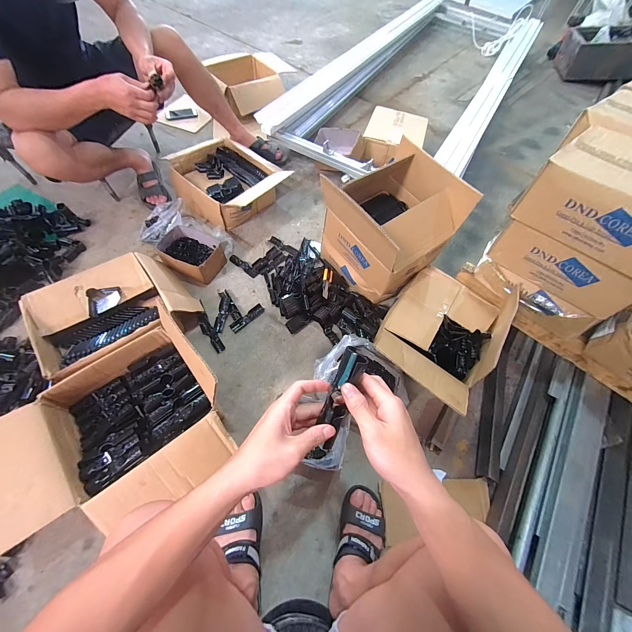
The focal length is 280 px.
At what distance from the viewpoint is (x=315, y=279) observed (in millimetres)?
1004

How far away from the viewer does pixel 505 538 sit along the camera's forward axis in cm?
67.5

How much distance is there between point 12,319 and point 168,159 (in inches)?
30.35

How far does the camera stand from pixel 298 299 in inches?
36.90

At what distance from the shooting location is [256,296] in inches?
38.72

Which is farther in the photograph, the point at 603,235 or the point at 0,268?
the point at 0,268

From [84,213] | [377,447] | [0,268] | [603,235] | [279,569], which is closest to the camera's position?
[377,447]

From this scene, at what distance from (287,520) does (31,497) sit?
0.536m

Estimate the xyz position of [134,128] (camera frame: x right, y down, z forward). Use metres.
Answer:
(-0.901, -0.930, 1.370)

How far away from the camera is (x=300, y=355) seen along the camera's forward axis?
2.942 feet

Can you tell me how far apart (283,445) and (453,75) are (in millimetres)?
2646

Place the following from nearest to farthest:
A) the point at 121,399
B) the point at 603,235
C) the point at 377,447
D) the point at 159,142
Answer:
the point at 377,447 < the point at 603,235 < the point at 121,399 < the point at 159,142

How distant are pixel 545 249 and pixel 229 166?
3.826 ft

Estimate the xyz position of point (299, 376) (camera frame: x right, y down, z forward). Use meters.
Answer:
(-0.051, 0.189, 0.863)

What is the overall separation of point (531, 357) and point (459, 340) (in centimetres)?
30.9

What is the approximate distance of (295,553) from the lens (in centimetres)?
66.4

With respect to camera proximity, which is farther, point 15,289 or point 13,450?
point 15,289

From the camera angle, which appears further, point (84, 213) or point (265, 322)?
point (84, 213)

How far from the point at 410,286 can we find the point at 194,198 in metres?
0.914

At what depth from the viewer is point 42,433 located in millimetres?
601

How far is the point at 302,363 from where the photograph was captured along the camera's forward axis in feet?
2.909

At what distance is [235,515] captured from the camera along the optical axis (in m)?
0.642

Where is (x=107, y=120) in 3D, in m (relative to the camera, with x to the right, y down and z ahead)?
(-0.761, -0.714, 1.006)
